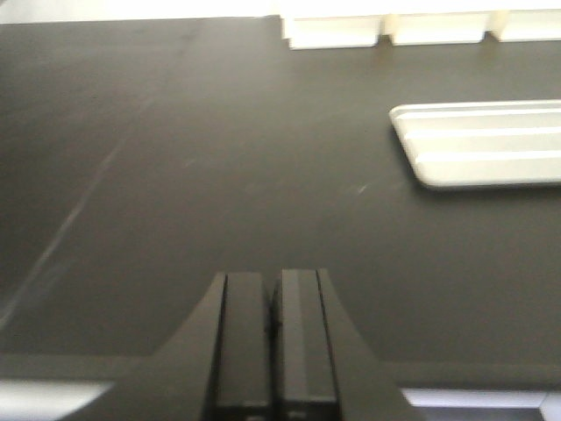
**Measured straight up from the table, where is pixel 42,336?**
Roughly 0 mm

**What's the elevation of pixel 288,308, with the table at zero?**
Roughly 139 mm

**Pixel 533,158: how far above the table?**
Roughly 0 mm

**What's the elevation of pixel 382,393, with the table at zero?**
Roughly 150 mm

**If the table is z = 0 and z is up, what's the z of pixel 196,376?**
Roughly 151 mm

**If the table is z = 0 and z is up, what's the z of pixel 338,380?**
Roughly 148 mm

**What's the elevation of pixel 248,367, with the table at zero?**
Roughly 142 mm

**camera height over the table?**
Roughly 219 mm

